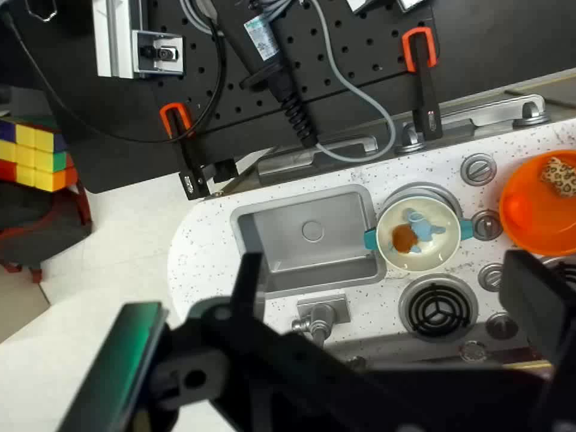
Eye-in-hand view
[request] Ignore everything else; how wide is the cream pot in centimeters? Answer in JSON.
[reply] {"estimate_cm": 12.6}
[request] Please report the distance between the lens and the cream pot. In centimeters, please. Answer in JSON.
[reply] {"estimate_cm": 69.5}
